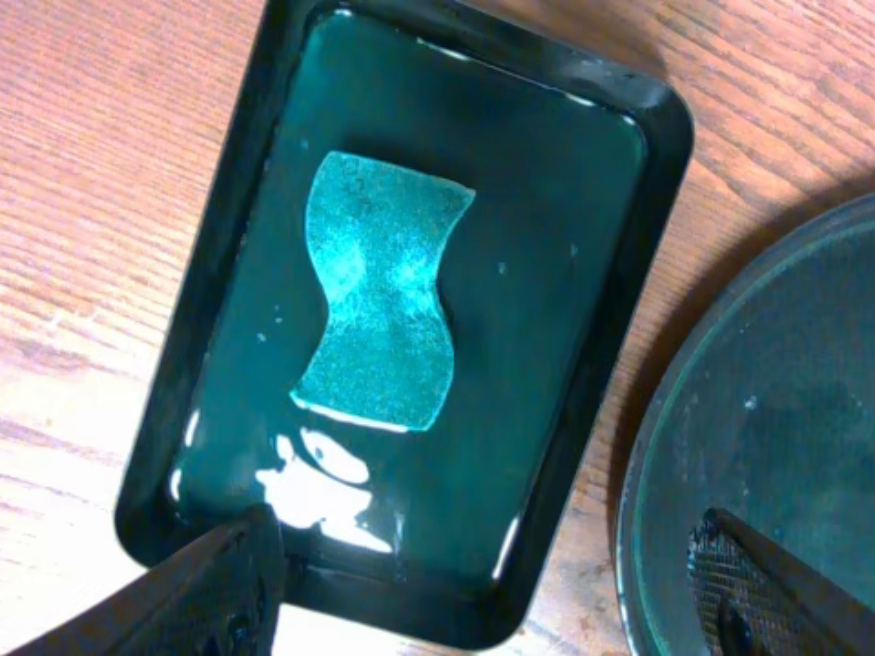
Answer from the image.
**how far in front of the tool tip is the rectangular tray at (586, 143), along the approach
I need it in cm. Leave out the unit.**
23.0

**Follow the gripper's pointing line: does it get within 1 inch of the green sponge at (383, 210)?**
no

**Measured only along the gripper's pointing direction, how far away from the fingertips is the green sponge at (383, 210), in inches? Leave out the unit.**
7.3

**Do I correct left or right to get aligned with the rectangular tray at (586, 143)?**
right

